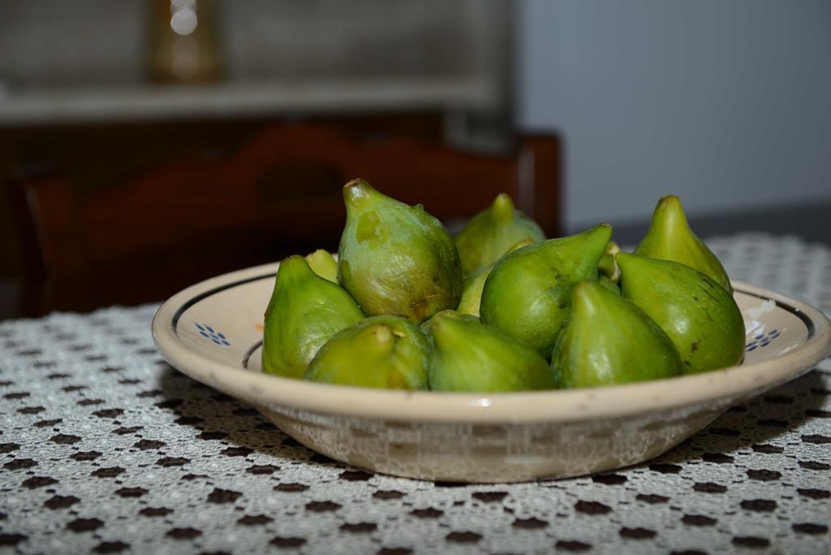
- How much jaw opening does the green fig near (x=395, y=257) require?
(A) 0.030 metres
(B) 0.049 metres
(C) 0.078 metres
- (B) 0.049 metres
- Depth to the green fig near (x=395, y=257), please.
(A) 1.488 metres
(B) 0.426 metres
(C) 0.981 metres
(D) 0.646 metres
- (D) 0.646 metres
